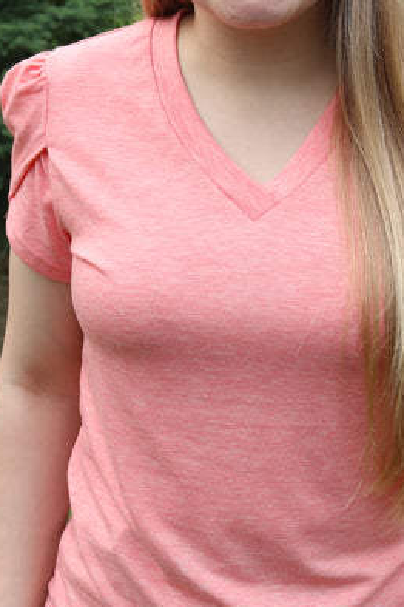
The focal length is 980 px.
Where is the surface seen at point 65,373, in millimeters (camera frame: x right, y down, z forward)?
(-195, 99, 1427)

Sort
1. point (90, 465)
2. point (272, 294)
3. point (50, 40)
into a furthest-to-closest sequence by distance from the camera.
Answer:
point (50, 40)
point (90, 465)
point (272, 294)

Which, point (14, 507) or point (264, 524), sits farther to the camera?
point (14, 507)

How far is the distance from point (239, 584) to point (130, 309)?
36cm

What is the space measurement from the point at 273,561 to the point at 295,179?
18.1 inches

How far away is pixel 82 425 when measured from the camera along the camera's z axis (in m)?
1.40

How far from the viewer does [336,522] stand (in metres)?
1.19

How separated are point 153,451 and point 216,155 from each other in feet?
1.22

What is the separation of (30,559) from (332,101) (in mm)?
777

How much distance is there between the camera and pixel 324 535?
1195 millimetres

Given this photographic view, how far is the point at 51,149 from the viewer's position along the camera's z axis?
4.12 feet

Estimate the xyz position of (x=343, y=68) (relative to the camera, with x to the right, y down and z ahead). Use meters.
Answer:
(0.18, -0.30, 1.23)

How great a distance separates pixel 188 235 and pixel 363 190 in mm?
213

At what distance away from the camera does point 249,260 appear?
1.12 meters

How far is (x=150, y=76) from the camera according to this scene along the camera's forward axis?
1.28 metres

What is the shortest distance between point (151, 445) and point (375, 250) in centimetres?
37

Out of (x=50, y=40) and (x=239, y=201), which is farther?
(x=50, y=40)

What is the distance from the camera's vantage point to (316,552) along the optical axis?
1195 mm

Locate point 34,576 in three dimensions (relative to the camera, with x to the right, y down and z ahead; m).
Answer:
(-0.24, 0.39, 1.45)

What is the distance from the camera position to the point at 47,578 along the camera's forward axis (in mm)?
1465

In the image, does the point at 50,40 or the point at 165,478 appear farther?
the point at 50,40

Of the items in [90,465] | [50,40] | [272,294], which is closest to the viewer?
[272,294]

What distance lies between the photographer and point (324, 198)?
3.78 ft
